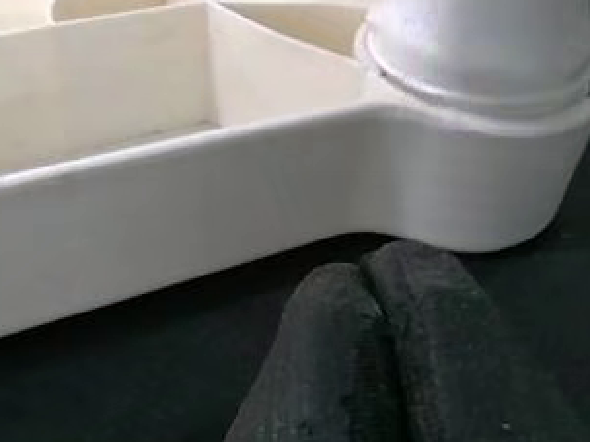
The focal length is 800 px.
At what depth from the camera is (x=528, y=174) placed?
168 mm

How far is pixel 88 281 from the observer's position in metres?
0.14

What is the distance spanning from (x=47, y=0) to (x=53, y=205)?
7.6 centimetres

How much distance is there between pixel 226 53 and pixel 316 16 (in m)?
0.02

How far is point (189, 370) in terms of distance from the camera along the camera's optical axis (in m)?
0.14

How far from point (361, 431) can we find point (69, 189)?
0.308 feet

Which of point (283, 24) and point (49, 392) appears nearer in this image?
point (49, 392)

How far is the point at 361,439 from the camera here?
0.06 metres

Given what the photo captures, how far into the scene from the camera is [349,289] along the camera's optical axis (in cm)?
8.0

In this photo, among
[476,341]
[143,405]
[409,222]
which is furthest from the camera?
[409,222]

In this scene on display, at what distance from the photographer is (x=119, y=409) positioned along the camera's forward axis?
134 mm

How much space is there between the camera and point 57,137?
196mm

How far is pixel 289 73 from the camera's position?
18.3 centimetres

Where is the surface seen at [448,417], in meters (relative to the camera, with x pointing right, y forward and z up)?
(0.012, 0.062, -0.015)

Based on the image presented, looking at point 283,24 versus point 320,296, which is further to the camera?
point 283,24

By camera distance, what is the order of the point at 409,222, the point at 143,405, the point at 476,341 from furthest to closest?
1. the point at 409,222
2. the point at 143,405
3. the point at 476,341

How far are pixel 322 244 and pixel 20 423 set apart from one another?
0.248 ft

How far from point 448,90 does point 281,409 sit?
105mm

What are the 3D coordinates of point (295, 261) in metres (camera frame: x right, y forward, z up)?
(0.000, 0.170, -0.009)

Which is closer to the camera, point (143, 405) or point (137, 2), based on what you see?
point (143, 405)

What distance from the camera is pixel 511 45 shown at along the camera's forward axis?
6.05 inches

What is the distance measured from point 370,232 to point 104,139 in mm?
72

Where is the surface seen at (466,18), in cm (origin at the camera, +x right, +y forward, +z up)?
(3.4, 15.5, 4.0)
